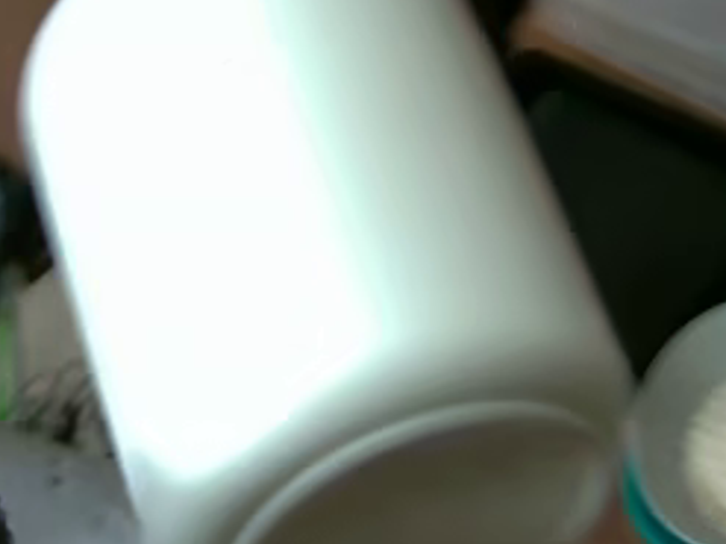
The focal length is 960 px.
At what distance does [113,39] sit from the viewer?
0.464 feet

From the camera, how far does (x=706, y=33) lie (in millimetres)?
611

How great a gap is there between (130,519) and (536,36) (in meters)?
0.498

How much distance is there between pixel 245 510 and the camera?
0.377 feet

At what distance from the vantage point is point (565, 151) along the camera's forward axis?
2.161ft

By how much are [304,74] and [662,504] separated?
0.366 meters

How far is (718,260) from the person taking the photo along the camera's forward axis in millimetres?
507

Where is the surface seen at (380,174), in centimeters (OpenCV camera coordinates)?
(0.3, -1.3, 12.3)

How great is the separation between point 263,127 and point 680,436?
1.281 feet

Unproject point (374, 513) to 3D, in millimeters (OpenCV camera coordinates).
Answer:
(2, 30, 122)

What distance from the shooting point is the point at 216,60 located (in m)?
0.133

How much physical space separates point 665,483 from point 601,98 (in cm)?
30.4

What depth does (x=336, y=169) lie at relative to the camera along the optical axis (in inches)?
4.83

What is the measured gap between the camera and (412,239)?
118mm

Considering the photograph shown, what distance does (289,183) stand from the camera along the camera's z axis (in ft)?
0.404

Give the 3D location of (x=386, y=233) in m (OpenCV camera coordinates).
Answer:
(0.003, -0.005, 0.119)

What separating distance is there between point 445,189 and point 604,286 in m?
0.471
